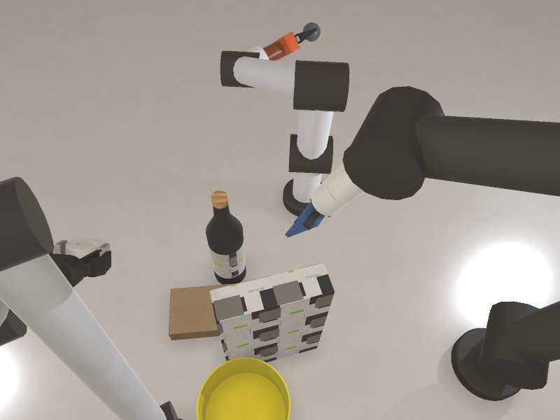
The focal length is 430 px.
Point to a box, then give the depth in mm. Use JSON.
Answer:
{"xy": [273, 313], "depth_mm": 693}

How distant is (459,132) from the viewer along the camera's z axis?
1.720 feet

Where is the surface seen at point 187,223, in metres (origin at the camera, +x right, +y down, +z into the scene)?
(-0.238, 0.035, 1.108)

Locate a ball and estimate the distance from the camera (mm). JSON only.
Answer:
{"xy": [314, 34], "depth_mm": 1186}

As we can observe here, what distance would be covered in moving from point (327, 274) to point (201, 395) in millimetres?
336

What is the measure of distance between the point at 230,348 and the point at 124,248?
44.0 cm

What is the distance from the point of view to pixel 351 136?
4.274 ft

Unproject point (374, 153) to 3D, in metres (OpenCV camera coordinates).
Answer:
(0.123, -0.073, 0.558)

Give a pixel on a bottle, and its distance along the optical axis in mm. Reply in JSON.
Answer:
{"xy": [225, 242], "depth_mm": 854}

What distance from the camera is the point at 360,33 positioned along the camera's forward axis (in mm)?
1616

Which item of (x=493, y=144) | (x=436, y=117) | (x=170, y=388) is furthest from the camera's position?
(x=170, y=388)

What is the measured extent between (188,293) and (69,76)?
3.059 ft

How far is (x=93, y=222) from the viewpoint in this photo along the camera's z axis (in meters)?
1.103

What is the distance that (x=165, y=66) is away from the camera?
1.473 m

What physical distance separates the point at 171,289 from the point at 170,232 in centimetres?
18.1

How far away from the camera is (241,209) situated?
1137 mm

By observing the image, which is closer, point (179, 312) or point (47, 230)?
point (47, 230)

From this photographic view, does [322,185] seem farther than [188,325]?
No

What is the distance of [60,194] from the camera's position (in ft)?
3.770

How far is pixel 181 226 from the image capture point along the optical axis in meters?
1.102
